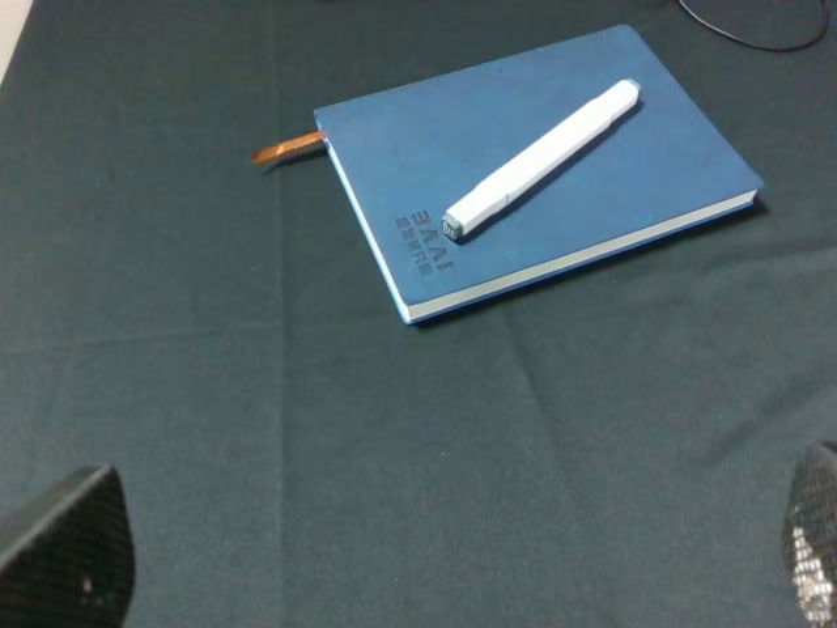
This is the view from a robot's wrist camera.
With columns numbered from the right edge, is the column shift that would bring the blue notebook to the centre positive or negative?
Positive.

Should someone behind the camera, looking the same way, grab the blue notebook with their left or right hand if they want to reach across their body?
Left.

